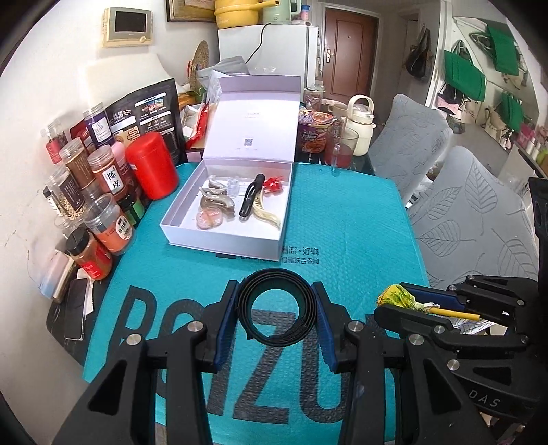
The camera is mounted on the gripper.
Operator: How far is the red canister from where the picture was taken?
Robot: 0.410 meters
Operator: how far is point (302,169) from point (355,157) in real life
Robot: 0.224 meters
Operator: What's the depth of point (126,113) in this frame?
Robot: 0.375 meters
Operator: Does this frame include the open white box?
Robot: Yep
